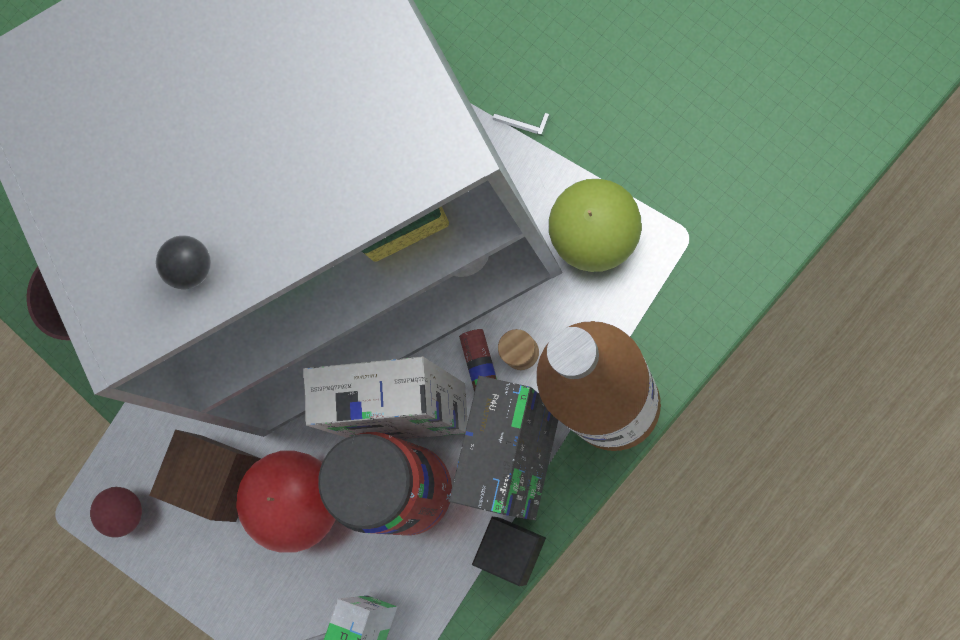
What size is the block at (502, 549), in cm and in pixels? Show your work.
Physical size ≈ 4.6 cm
Edge pixels: (482, 540), (535, 563)
Size in pixels = sqrt((535 - 482)^2 + (563 - 540)^2) = 58 px
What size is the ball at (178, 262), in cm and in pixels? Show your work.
Physical size ≈ 3.2 cm
Edge pixels: (156, 262), (210, 262)
Size in pixels = 210 - 156 = 54 px
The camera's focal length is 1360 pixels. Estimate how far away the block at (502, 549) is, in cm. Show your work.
Distance from the camera = focal length * physical size / size in pixels = 1360 * 4.6 / 58 = 107.9 cm
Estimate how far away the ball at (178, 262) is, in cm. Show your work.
Distance from the camera = focal length * physical size / size in pixels = 1360 * 3.2 / 54 = 80.6 cm
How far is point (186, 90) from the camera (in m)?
0.882
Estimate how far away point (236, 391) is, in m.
1.004
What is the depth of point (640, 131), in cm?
115.2
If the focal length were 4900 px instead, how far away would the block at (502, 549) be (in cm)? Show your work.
Distance from the camera = focal length * physical size / size in pixels = 4900 * 4.6 / 58 = 388.6 cm
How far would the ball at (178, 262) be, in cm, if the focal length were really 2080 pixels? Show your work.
Distance from the camera = focal length * physical size / size in pixels = 2080 * 3.2 / 54 = 123.3 cm
